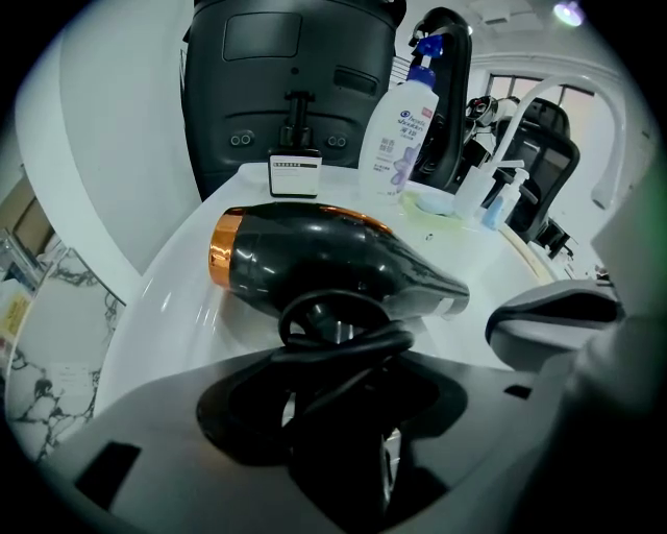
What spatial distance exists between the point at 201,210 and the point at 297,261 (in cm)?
16.2

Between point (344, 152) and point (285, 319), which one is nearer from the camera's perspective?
point (285, 319)

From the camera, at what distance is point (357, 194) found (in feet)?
0.817

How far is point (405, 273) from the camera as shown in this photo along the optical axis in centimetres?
9.9

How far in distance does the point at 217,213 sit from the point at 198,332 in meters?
0.136

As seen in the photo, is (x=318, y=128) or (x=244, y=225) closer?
(x=244, y=225)

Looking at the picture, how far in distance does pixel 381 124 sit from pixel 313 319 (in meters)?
0.234

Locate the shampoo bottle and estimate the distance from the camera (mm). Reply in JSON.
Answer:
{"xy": [401, 129], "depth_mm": 154}

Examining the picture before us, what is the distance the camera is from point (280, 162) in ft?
0.554

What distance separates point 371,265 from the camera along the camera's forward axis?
3.55 inches

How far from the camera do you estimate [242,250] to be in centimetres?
8.4

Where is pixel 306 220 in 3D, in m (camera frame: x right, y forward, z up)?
(-0.015, 0.089, 0.028)

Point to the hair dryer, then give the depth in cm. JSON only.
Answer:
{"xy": [335, 261], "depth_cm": 8.6}

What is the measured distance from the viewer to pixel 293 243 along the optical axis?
0.278ft

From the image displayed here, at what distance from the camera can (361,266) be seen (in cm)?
8.9

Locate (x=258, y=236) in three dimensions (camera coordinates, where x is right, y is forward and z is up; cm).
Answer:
(-4.3, 8.5, 1.8)

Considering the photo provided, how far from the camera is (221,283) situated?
0.090 meters

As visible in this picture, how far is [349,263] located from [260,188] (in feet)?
0.663

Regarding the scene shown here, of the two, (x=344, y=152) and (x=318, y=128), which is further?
(x=344, y=152)
